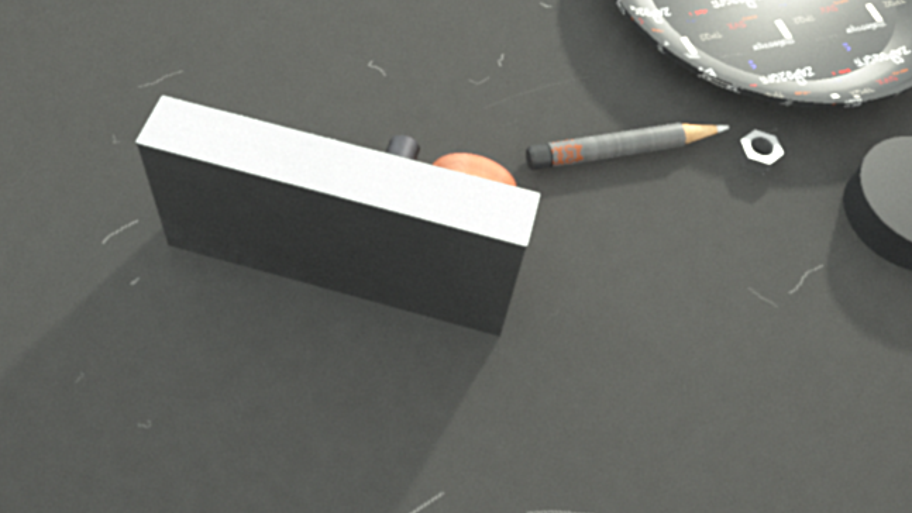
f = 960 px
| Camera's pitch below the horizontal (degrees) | 59° |
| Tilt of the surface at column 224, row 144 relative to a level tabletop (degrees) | 0° |
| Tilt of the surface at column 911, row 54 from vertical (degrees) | 69° |
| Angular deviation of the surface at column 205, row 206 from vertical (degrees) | 0° |
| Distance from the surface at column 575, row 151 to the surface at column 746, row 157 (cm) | 8 cm |
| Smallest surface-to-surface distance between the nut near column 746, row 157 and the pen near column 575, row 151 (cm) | 1 cm |
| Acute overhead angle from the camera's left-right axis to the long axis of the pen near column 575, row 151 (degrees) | 14° |
